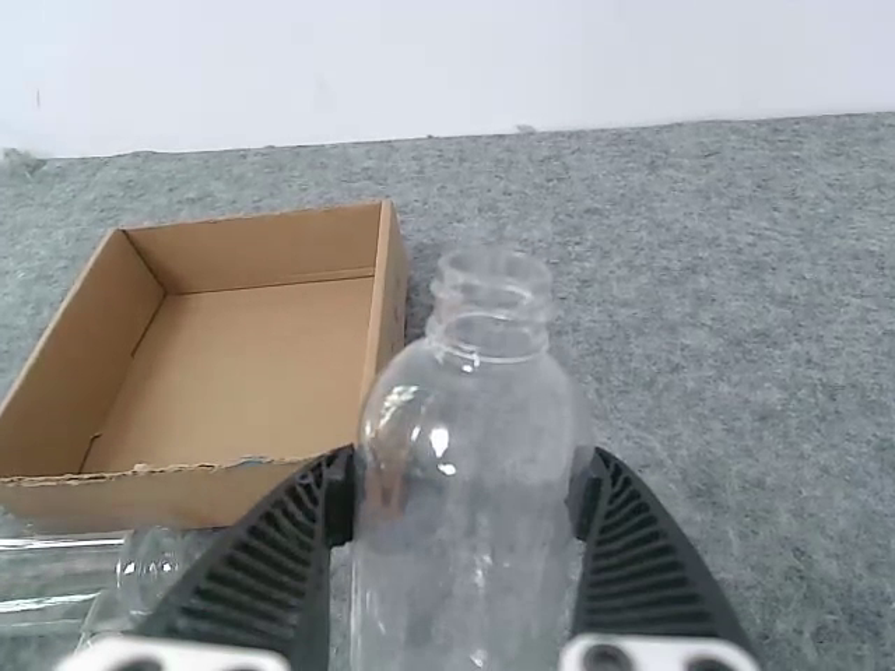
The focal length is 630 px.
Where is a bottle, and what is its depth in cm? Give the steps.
Position in the image: (470, 427)
Edges: (357, 457), (571, 464)
Apparent size = sqrt((571 - 357)**2 + (464 - 457)**2) = 214 px
Actual size ~ 4.2 cm
Depth = focal length * actual size / apparent size = 630 * 4.2 / 214 = 12.4 cm
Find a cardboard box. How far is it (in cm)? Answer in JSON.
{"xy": [210, 357], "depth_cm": 33.4}
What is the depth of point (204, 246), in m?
0.34
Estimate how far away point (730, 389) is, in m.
0.28
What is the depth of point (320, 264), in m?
0.35
